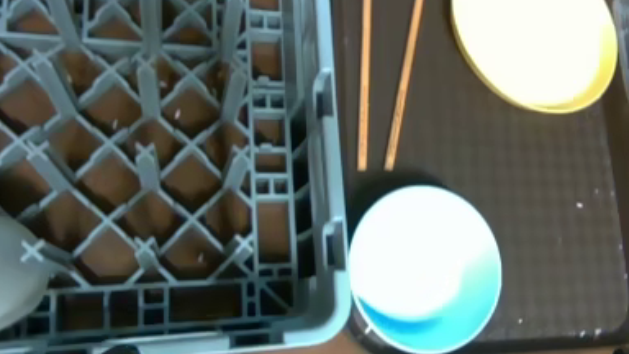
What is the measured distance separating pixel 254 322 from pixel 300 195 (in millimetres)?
94

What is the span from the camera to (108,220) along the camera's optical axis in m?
0.36

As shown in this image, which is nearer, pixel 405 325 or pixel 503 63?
pixel 405 325

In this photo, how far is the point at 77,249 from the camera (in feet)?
1.17

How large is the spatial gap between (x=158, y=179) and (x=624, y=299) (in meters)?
0.41

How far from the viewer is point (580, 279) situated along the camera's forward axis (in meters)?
0.45

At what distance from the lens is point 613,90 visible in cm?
51.7

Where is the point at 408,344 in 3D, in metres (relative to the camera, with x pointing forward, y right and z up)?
(0.370, 0.067, -0.119)

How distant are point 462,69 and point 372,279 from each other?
21.2 cm

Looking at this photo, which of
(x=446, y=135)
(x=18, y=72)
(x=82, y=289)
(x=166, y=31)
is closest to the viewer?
(x=82, y=289)

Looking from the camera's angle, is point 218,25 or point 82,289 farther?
point 218,25

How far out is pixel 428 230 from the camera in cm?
41.2

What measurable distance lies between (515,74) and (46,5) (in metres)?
0.39

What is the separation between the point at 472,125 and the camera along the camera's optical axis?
467 mm

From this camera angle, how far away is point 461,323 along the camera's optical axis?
0.39 meters

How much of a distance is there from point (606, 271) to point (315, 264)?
289 mm

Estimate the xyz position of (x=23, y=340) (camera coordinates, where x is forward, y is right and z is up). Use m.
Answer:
(0.312, -0.162, -0.092)

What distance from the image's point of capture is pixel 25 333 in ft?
1.10

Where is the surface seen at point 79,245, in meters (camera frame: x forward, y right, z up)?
(0.359, -0.151, -0.044)

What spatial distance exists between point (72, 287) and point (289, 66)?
214 millimetres

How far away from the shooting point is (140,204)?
379 millimetres

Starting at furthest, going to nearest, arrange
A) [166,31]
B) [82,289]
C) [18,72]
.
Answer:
[166,31]
[18,72]
[82,289]

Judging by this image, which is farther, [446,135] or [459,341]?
[446,135]
